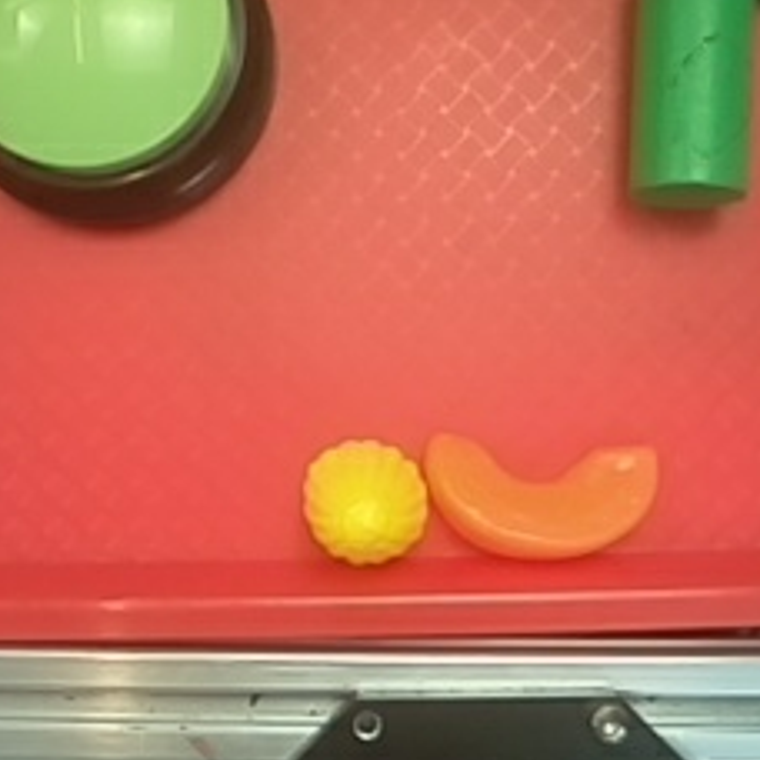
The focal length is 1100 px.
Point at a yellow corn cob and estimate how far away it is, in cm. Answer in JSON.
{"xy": [368, 505], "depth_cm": 25.7}
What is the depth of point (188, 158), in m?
0.269
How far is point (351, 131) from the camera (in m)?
0.291
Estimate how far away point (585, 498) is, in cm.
27.7
